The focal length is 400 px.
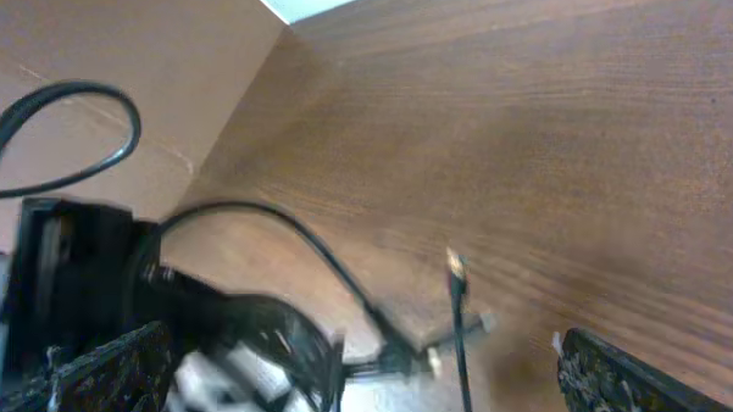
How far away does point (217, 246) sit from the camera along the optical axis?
662 millimetres

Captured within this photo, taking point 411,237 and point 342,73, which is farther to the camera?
point 342,73

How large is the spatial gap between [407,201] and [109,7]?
74.8 cm

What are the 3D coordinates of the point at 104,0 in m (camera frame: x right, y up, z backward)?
(-0.504, 0.395, -0.752)

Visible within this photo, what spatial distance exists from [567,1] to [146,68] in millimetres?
787

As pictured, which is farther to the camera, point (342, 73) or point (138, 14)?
point (138, 14)

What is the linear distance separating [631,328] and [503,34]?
32.8 centimetres

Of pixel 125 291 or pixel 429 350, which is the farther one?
pixel 429 350

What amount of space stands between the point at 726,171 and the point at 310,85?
60.2cm

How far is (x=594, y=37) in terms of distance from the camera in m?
0.348

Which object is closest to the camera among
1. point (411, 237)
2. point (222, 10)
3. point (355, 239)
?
point (411, 237)

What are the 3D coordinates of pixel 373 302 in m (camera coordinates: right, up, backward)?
(0.007, -0.092, -0.379)

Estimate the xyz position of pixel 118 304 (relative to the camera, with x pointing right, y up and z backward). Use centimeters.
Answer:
(-9.9, -3.9, -15.9)

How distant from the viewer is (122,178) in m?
0.831

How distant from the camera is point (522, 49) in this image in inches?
15.77

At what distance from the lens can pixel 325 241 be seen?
473 millimetres

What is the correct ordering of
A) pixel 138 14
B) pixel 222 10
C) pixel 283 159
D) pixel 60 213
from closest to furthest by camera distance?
pixel 60 213 < pixel 283 159 < pixel 138 14 < pixel 222 10

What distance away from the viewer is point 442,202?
379 mm

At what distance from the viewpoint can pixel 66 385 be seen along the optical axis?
0.064m

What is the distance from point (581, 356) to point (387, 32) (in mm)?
607

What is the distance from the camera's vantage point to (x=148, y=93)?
0.826 meters

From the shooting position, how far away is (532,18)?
0.411 meters

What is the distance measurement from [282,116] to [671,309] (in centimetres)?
64.6
